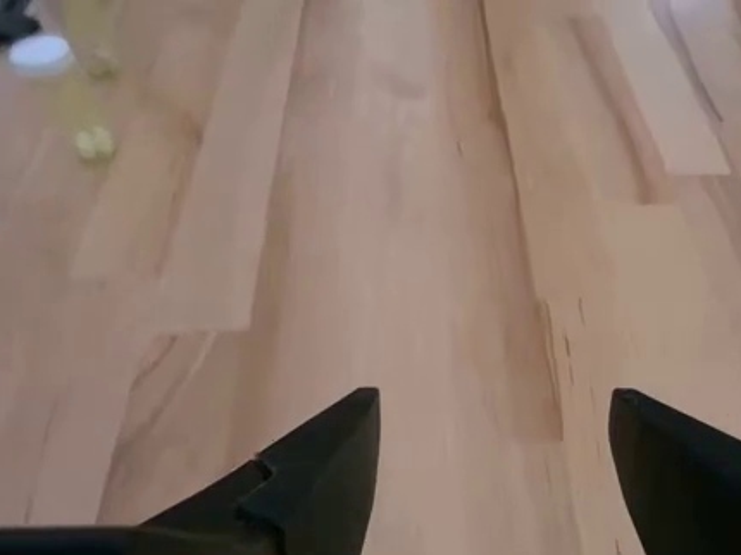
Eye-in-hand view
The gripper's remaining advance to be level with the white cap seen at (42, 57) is 20.0 centimetres.
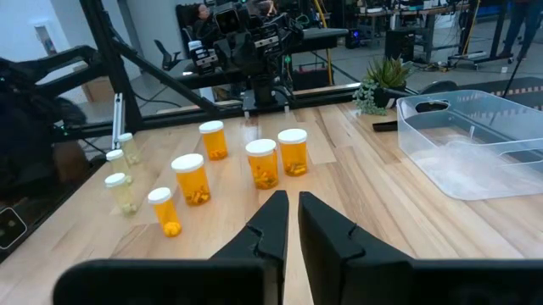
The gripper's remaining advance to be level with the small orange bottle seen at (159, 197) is 19.1 centimetres.
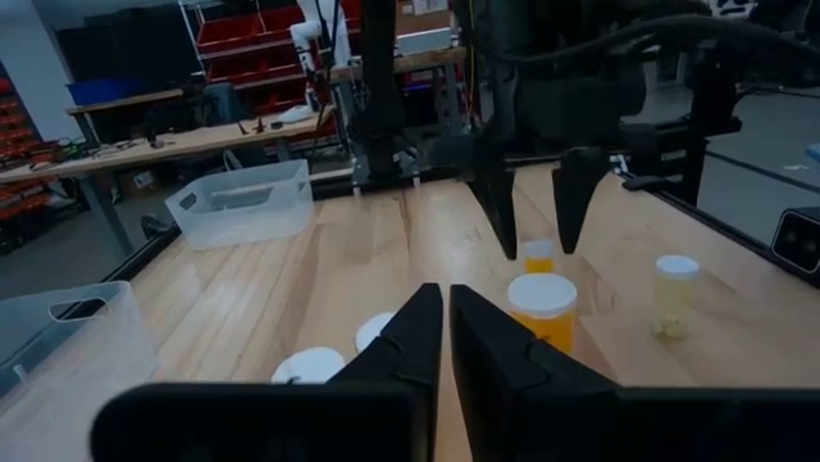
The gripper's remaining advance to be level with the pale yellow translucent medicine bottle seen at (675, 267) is 17.7 centimetres.
